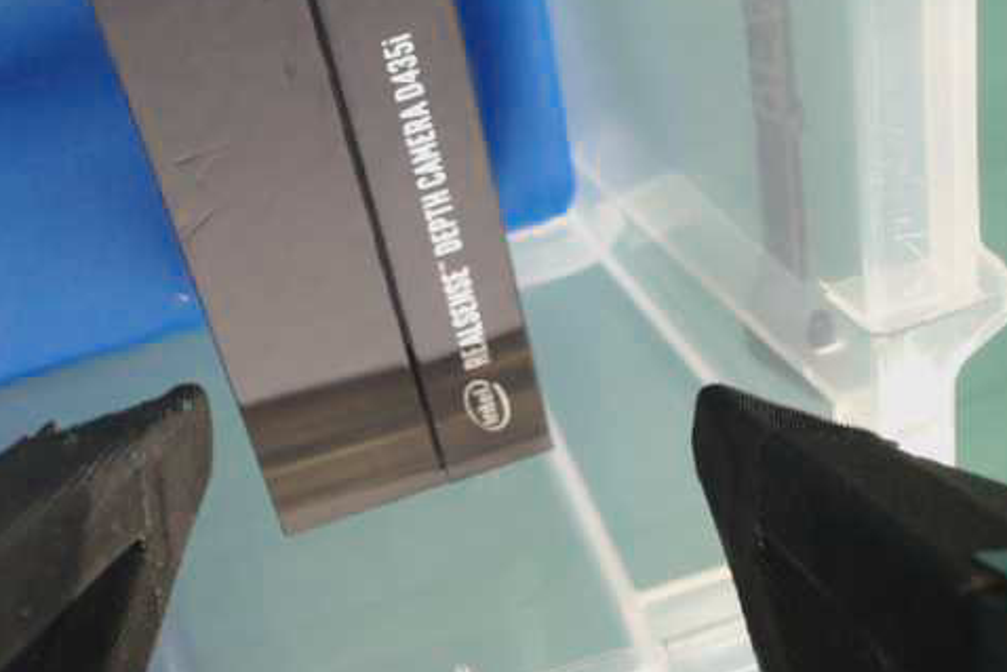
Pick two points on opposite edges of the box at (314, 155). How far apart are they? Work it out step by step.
Physical size ≈ 5.2 cm
Endpoints: (166, 205), (478, 102)
Apparent size = √((478 - 166)² + (205 - 102)²) = 329 px
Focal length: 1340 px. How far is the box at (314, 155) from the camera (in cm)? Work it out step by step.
Depth = focal length · physical size / apparent size = 1340 · 5.2 / 329 = 21.2 cm
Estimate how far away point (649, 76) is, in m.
0.277
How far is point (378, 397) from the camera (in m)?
0.235
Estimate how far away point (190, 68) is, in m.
0.201
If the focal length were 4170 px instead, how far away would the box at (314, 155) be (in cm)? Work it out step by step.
Depth = focal length · physical size / apparent size = 4170 · 5.2 / 329 = 65.9 cm
